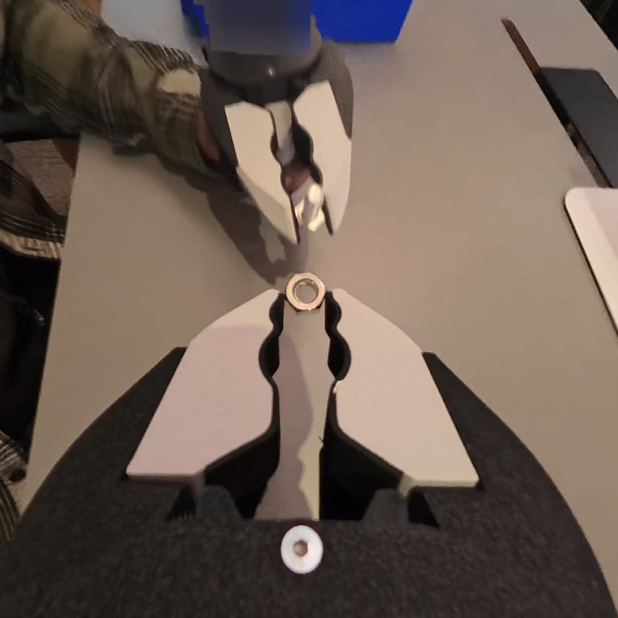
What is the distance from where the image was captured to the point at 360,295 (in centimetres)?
31.1

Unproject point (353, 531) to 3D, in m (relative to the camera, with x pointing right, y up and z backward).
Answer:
(0.007, -0.034, -0.050)

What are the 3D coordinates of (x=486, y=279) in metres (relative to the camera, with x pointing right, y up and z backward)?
(0.177, 0.028, -0.336)

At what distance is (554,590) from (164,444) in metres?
0.069

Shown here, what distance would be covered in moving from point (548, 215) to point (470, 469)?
0.419 meters

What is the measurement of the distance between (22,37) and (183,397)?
40.6 cm

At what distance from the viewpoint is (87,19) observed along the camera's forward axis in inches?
11.99

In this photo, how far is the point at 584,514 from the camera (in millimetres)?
255

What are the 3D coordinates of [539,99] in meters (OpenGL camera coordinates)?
(0.316, 0.285, -0.470)

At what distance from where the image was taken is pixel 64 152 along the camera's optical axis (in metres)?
0.781

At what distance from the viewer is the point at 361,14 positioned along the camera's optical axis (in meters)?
0.439

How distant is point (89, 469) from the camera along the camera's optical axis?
0.062 m

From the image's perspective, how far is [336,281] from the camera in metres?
0.314

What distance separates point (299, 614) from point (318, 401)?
22.8 centimetres

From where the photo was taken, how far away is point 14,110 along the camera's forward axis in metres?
0.375

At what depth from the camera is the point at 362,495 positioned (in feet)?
0.237

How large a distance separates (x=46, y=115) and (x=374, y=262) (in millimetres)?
362

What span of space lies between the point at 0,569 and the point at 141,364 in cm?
23.0
